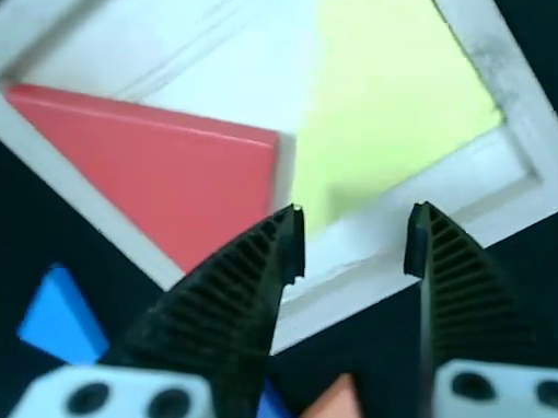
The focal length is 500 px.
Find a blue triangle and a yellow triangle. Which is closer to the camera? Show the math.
Blue triangle: pixel (60, 326), depth ≈ 16.4 cm
Yellow triangle: pixel (400, 97), depth ≈ 12.9 cm
Compare the depths: 12.9 < 16.4
Answer: yellow triangle
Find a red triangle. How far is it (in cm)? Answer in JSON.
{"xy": [188, 176], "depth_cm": 13.8}
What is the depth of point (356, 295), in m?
0.16
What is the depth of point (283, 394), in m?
0.18
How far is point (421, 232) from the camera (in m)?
0.12
